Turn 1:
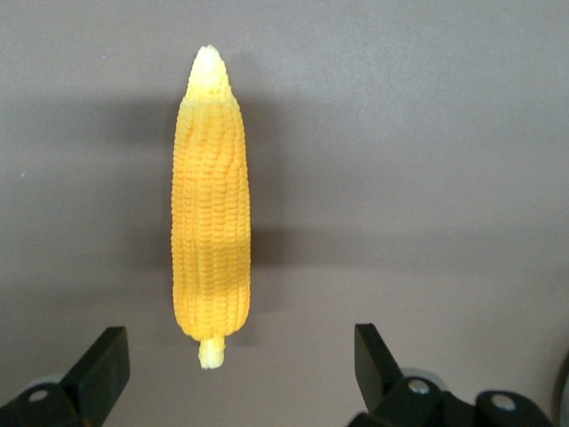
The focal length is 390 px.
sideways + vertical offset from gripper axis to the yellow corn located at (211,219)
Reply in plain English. Approximately 2.2 centimetres to the left and 3.5 centimetres up.
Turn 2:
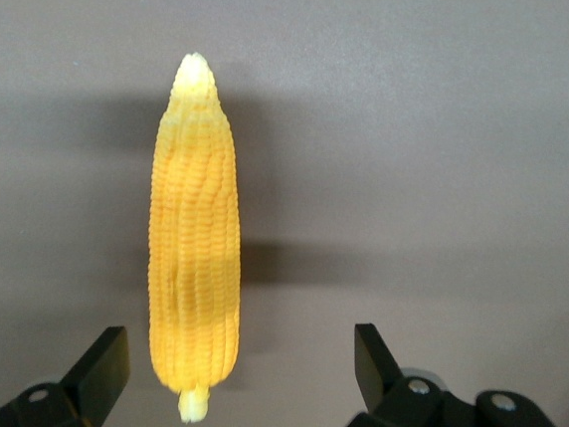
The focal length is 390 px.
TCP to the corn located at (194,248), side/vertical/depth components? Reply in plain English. About 2.6 centimetres to the left, 2.7 centimetres up and 3.3 centimetres forward.
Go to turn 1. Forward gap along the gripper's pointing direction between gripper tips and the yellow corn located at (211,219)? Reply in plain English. 6.7 centimetres or so.
